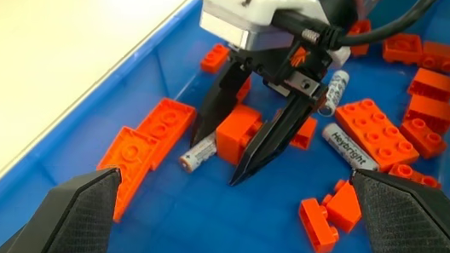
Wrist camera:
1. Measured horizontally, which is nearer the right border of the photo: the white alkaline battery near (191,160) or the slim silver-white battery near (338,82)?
the slim silver-white battery
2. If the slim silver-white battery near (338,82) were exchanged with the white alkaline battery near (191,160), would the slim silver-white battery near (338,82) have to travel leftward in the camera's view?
yes
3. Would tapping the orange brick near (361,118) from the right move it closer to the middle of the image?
yes
